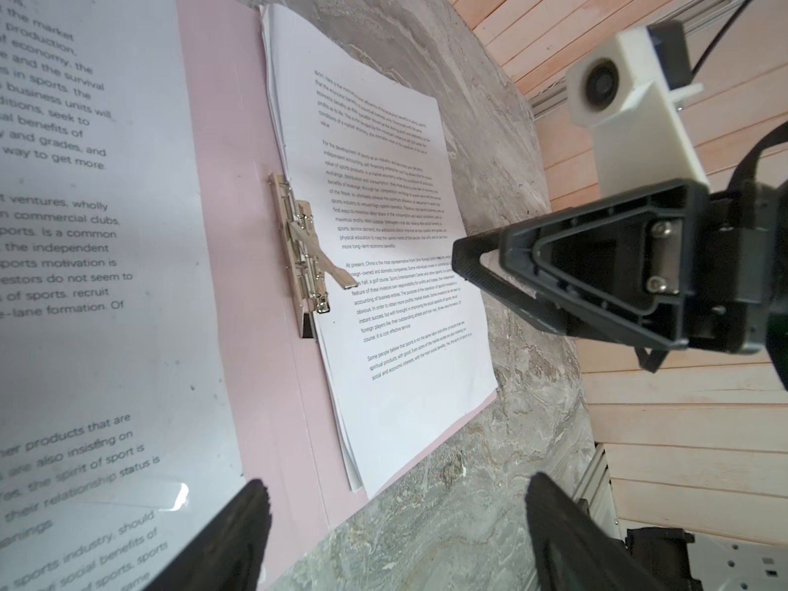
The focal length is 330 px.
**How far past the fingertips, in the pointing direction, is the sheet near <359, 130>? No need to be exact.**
24 centimeters

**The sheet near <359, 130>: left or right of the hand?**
left

